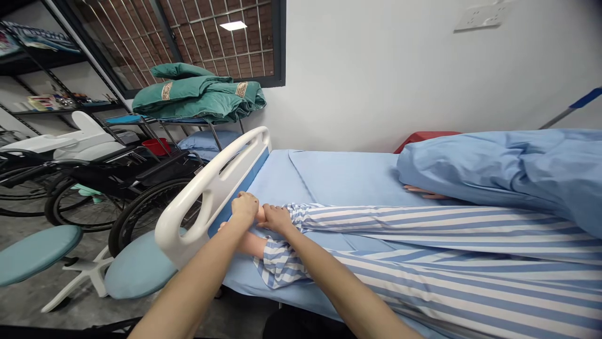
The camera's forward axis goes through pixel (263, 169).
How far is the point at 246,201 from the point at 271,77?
1.27 metres

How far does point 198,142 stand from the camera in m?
1.41

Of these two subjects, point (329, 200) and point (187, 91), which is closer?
point (329, 200)

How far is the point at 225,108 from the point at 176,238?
0.90m

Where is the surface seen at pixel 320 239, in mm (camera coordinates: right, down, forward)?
(179, 294, 460)

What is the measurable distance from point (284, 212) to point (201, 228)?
24.9cm

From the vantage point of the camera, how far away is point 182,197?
34.1 centimetres

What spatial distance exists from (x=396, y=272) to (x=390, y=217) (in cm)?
18.4

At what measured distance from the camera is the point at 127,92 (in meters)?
1.64

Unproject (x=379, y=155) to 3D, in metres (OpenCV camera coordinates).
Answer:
(0.696, -0.104, 0.877)

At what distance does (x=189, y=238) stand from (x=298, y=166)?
64.6cm

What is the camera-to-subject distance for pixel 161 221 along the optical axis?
12.02 inches

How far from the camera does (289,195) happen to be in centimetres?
62.4

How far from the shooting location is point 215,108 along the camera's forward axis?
0.86 meters

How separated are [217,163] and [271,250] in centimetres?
34.6

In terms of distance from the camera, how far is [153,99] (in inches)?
39.78

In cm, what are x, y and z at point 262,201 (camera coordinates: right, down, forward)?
(-0.4, 17.5, 59.8)

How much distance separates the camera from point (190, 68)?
0.97 m

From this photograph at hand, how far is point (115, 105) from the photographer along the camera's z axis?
170.7 centimetres
